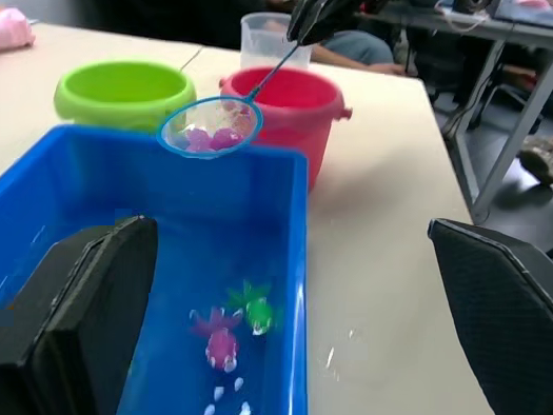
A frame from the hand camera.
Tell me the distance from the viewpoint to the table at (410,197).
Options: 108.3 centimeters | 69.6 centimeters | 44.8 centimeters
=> 44.8 centimeters
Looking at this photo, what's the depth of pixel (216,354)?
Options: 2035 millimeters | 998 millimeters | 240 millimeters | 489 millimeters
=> 240 millimeters
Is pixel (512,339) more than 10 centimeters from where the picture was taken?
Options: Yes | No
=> No
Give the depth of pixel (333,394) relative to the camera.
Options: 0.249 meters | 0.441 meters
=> 0.249 meters
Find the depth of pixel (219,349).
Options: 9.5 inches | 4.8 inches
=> 9.5 inches
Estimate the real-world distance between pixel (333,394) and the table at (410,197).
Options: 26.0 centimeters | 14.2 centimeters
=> 26.0 centimeters
